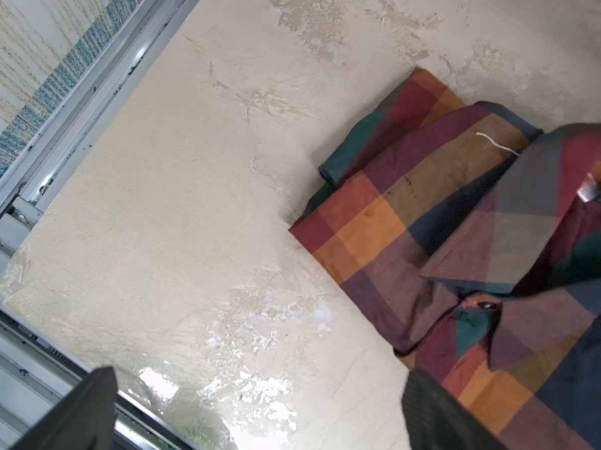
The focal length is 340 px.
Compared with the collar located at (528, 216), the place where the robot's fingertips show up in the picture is lower.
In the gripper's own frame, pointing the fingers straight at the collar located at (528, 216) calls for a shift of 21.8 centimetres right and 4.7 centimetres down.
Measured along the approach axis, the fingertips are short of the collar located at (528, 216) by 17.0 centimetres.
